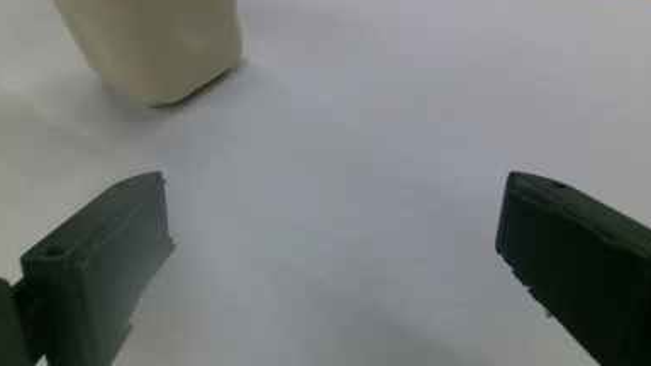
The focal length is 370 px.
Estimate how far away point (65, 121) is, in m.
0.216
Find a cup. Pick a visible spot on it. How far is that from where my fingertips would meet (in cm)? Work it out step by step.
Where the fingertips would meet: at (326, 183), depth ≈ 11.2 cm
Cup: at (146, 24), depth ≈ 17.6 cm
Ahead = object depth − fingertip depth = 17.6 − 11.2 = 6.4 cm
Right of the fingertips ≈ -8.1 cm
Down from the fingertips ≈ -7.3 cm
Straight-line distance = √(ahead² + right² + down²) = √(6.4² + (-8.1)² + (-7.3)²) = 12.6 cm
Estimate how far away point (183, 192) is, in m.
0.177
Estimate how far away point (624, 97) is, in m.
0.212
